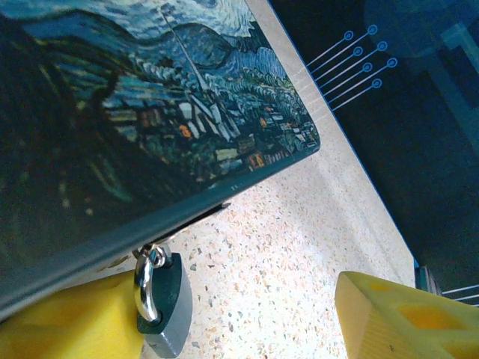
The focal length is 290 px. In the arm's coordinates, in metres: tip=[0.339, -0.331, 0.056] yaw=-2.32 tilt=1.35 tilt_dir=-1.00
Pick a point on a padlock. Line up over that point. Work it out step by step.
Padlock: at (166, 299)
Spot straight below the gripper: (160, 316)
Offset right in the picture ≈ -0.020 m, after correcting for the viewing angle (in raw pixels, the point is right of the landing spot)
Offset up in the picture ≈ -0.008 m, after correcting for the viewing angle (in raw pixels, the point is above the landing spot)
Picture right, in the arm's axes = (cos(yaw), sin(yaw)) = (cos(-2.32), sin(-2.32)) = (-0.681, -0.732)
Picture up, in the arm's axes = (-sin(yaw), cos(yaw)) = (0.732, -0.681)
Move = offset right · picture right + offset up · picture up = -0.020 · (-0.681, -0.732) + (-0.008) · (0.732, -0.681) = (0.008, 0.020) m
Target = tip + move = (0.339, -0.331) + (0.008, 0.020) = (0.347, -0.311) m
Length of the move = √(0.008² + 0.020²) = 0.022 m
Lined up already (within 0.02 m)? 0.022 ≥ 0.02, so no
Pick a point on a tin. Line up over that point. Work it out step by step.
Tin: at (150, 97)
Spot straight below the gripper: (160, 316)
Offset right in the picture ≈ -0.058 m
Offset up in the picture ≈ 0.009 m
Picture right, in the arm's axes = (cos(yaw), sin(yaw)) = (cos(-2.32), sin(-2.32)) = (-0.681, -0.732)
Picture up, in the arm's axes = (-sin(yaw), cos(yaw)) = (0.732, -0.681)
Move = offset right · picture right + offset up · picture up = -0.058 · (-0.681, -0.732) + 0.009 · (0.732, -0.681) = (0.046, 0.036) m
Target = tip + move = (0.339, -0.331) + (0.046, 0.036) = (0.385, -0.295) m
Length of the move = √(0.046² + 0.036²) = 0.058 m
Lined up already (within 0.02 m)? 0.058 ≥ 0.02, so no
